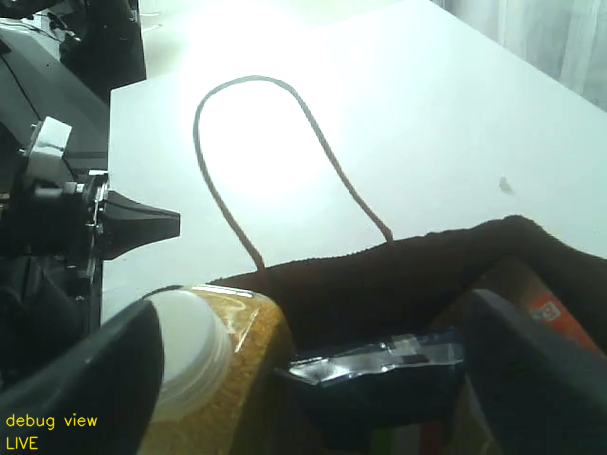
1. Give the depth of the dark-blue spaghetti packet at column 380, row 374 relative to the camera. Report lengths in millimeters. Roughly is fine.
190mm
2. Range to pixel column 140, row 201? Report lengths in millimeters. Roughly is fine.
745mm
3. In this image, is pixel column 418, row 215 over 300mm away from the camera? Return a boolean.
true
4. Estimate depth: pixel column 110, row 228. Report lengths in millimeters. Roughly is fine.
395mm
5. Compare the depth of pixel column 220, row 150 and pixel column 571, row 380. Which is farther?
pixel column 220, row 150
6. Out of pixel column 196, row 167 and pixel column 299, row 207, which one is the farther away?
pixel column 196, row 167
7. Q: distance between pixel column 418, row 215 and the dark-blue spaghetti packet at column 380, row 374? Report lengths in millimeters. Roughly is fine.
444mm
